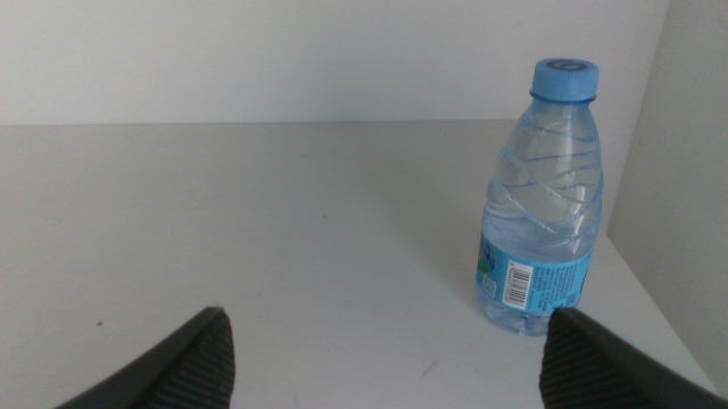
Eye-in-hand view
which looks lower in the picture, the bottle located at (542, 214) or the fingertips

the fingertips

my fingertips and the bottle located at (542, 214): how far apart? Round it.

approximately 18 cm

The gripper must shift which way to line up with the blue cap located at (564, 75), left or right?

right

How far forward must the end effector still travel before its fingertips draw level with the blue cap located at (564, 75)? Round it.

approximately 15 cm

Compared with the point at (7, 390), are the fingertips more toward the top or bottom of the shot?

top

